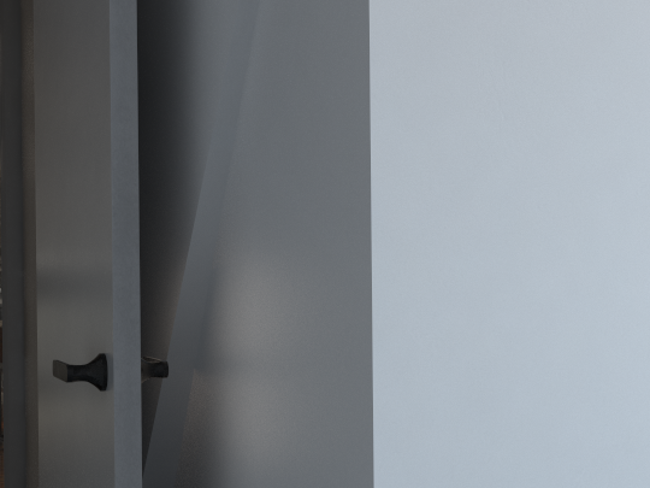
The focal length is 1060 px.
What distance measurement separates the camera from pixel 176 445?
205 centimetres

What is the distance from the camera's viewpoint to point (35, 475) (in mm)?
4311

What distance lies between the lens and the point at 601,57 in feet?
4.34

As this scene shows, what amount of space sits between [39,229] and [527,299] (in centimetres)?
153

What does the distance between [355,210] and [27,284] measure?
11.6ft

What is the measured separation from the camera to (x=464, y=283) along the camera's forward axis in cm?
124

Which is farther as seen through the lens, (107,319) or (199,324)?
(199,324)

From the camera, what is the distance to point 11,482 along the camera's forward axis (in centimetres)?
464

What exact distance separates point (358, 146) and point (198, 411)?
851mm

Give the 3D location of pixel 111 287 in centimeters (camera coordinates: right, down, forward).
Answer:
(-32, 7, 170)

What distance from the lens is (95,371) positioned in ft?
5.67

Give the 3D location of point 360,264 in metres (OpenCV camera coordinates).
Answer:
(0.04, 0.02, 1.23)

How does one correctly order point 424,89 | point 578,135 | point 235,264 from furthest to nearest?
1. point 235,264
2. point 578,135
3. point 424,89

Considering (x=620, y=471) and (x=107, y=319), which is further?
(x=107, y=319)

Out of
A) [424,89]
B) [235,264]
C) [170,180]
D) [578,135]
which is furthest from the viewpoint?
[170,180]

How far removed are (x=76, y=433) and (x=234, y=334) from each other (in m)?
0.48

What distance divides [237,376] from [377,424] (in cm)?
54

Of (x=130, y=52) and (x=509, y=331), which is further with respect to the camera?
(x=130, y=52)

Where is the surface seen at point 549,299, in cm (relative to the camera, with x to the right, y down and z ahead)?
(27, 7, 128)

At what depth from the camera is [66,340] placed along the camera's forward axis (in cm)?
213

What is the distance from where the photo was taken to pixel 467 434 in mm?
1230

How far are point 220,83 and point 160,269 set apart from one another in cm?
43

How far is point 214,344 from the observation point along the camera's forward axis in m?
1.82
